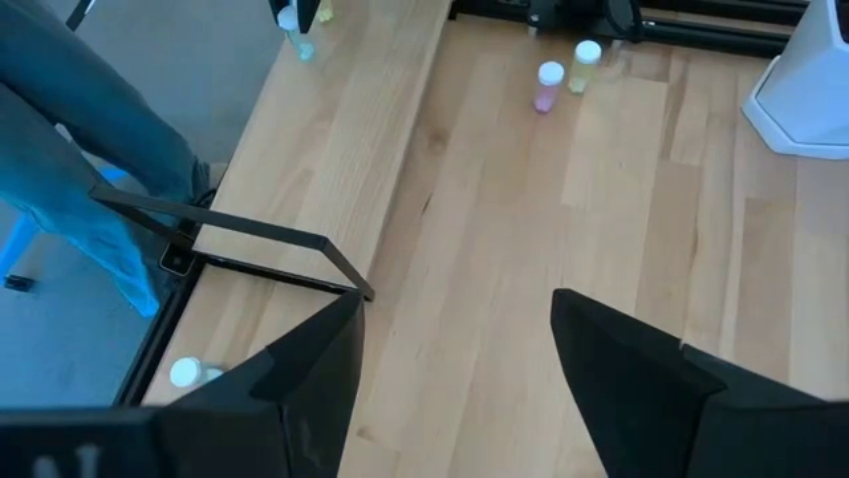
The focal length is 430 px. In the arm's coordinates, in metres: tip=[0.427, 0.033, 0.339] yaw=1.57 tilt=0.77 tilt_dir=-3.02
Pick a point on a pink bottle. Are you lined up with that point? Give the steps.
Pink bottle: at (552, 72)
Where the gripper would land if lowered vertically: (473, 389)
Offset right in the picture ≈ 0.101 m
Offset up in the picture ≈ 0.325 m
Picture right, in the arm's axes = (cos(yaw), sin(yaw)) = (cos(1.57), sin(1.57)) = (0.001, 1.000)
Picture up, in the arm's axes = (-sin(yaw), cos(yaw)) = (-1.000, 0.001)
Move = offset right * picture right + offset up * picture up = 0.101 * (0.001, 1.000) + 0.325 * (-1.000, 0.001) = (-0.325, 0.101) m
Target = tip + move = (0.427, 0.033) + (-0.325, 0.101) = (0.102, 0.134) m
Length of the move = sqrt((-0.325)^2 + 0.101^2) = 0.340 m
Lined up (within 0.02 m)? 0.340 >= 0.02, so no
